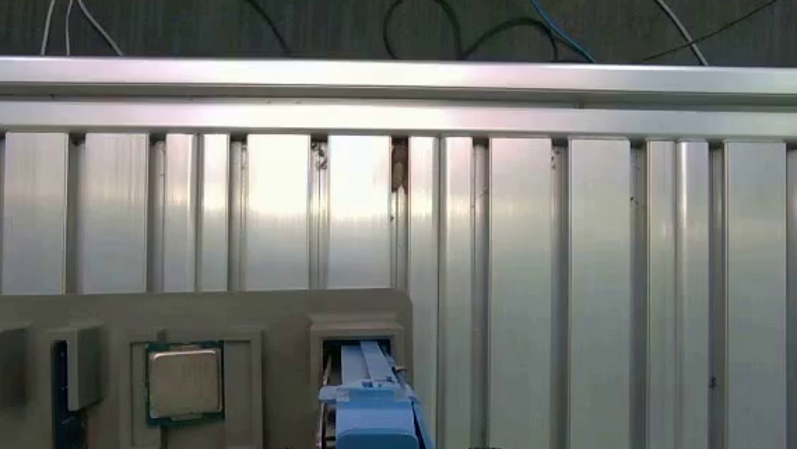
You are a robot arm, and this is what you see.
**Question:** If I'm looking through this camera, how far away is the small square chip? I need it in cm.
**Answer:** 25.2cm.

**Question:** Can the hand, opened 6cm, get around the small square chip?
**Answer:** Yes.

